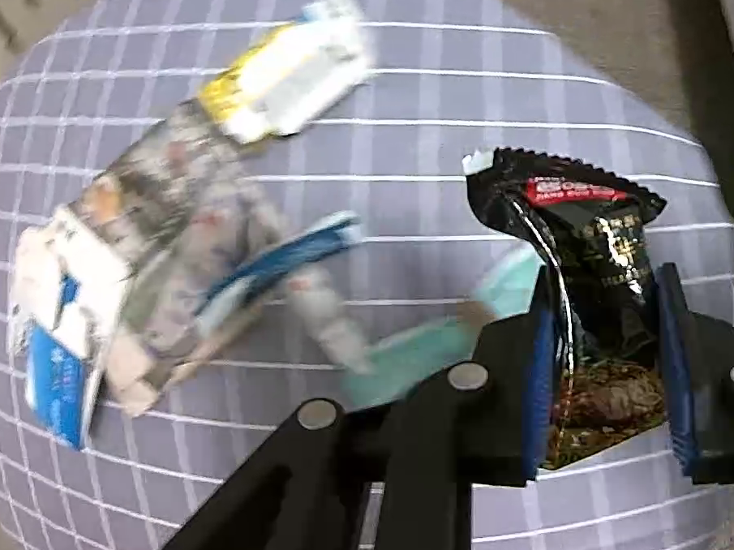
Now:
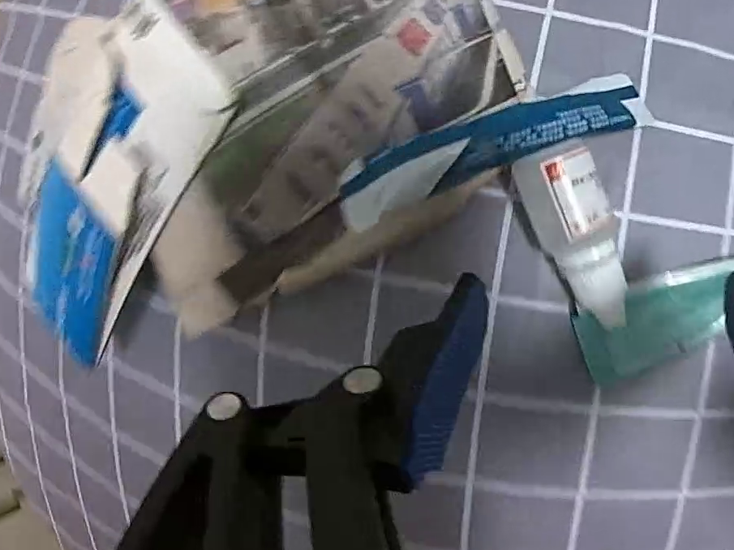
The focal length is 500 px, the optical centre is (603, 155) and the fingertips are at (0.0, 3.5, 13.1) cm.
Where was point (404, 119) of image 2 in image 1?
[223, 267]
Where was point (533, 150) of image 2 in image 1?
[288, 274]
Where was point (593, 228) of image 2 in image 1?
[331, 315]
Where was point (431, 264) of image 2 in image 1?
[253, 351]
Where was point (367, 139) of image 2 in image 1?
[205, 282]
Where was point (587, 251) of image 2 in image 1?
[330, 330]
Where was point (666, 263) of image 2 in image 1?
[391, 328]
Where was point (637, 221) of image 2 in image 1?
[370, 304]
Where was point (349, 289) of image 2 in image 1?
[212, 374]
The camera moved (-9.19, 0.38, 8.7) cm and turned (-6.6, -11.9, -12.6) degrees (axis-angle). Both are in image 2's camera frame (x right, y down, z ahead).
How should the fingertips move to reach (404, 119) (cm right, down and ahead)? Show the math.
Same point in image 1: (223, 267)
Lens distortion: too large to triangulate
Depth by eye ≈ 13.8 cm
Right of the camera ≈ -5.8 cm
Down from the camera ≈ -1.0 cm
Offset = (right, down, depth) - fingertips = (-5.8, -1.0, 13.8) - (0.0, 3.5, 13.1) = (-5.8, -4.5, 0.7) cm
Is that point where the fingertips would close? no
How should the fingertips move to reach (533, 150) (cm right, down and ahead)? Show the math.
Same point in image 1: (288, 274)
Lens distortion: too large to triangulate
Depth by eye ≈ 14.3 cm
Right of the camera = (x - centre x) · depth / focal length = (533 - 603) · 14.3 / 500 = -2.0 cm
Down from the camera = (y - centre y) · depth / focal length = (150 - 155) · 14.3 / 500 = -0.1 cm
Offset = (right, down, depth) - fingertips = (-2.0, -0.1, 14.3) - (0.0, 3.5, 13.1) = (-2.0, -3.6, 1.2) cm
Is that point where the fingertips would close? no
